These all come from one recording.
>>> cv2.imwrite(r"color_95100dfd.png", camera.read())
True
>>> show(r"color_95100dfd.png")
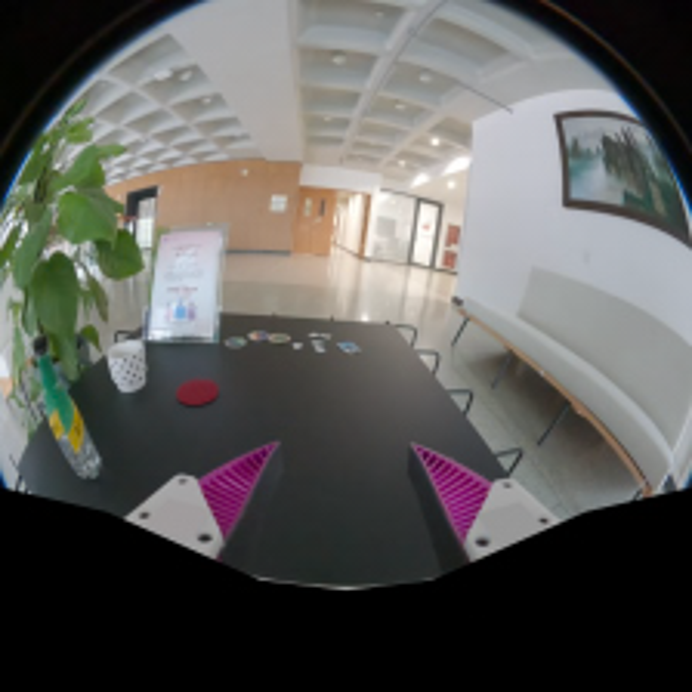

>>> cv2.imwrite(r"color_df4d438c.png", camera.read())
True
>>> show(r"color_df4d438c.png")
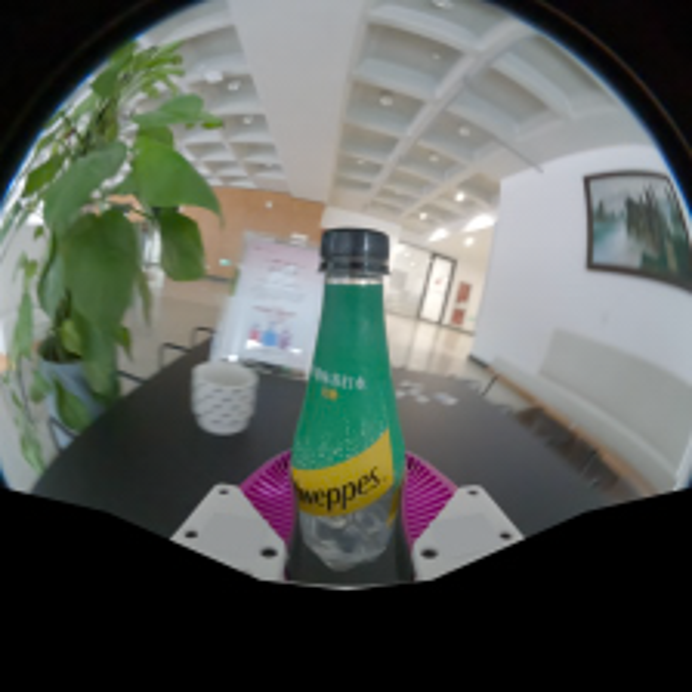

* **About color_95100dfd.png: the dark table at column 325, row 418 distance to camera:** 0.462 metres
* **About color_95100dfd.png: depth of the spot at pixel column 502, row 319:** 1.514 metres
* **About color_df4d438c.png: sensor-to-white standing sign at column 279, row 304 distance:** 0.609 metres
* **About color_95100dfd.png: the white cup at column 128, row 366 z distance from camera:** 0.385 metres
